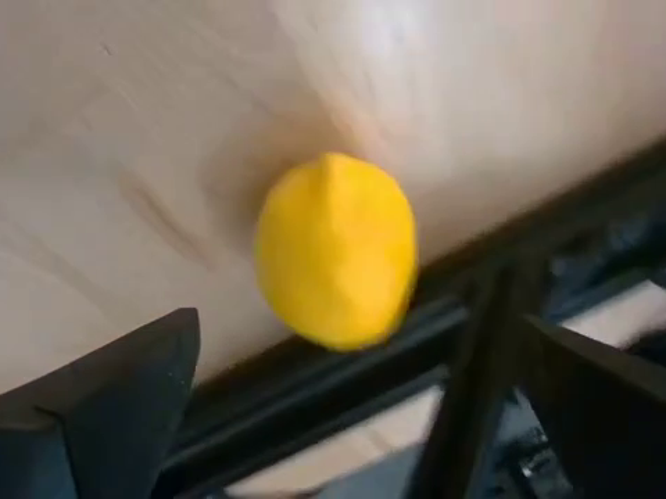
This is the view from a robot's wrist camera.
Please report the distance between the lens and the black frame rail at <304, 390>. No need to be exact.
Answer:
22 cm
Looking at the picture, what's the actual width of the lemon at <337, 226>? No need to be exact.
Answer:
5 cm
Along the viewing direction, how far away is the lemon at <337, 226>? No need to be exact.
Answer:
12 cm
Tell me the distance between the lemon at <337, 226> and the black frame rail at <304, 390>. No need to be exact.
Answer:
12 cm
